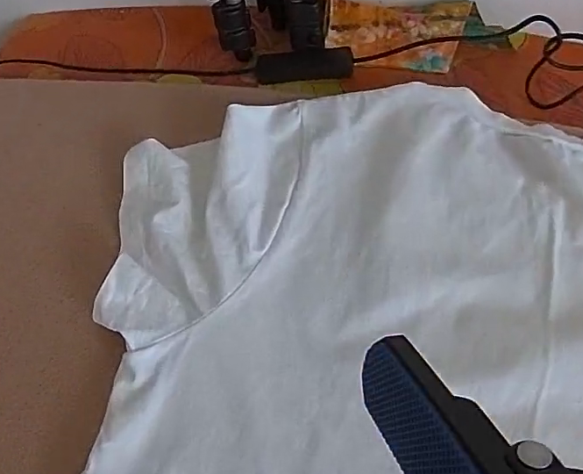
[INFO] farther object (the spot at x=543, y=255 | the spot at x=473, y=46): The spot at x=473, y=46.
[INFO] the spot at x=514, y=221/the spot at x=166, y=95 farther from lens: The spot at x=166, y=95.
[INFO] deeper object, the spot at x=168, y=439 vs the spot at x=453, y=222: The spot at x=453, y=222.
